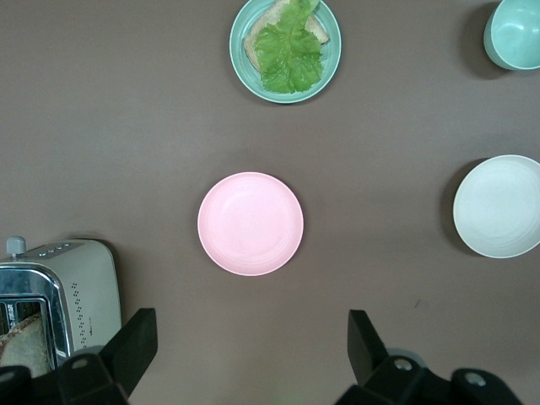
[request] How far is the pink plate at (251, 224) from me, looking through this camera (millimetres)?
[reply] approximately 639 mm
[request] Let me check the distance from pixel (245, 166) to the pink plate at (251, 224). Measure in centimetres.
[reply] approximately 11.3 cm
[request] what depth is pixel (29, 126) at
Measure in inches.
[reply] approximately 24.2 in
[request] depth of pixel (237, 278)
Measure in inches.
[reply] approximately 25.8 in
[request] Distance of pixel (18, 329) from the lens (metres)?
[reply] approximately 0.466 m
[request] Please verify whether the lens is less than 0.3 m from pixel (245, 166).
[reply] no
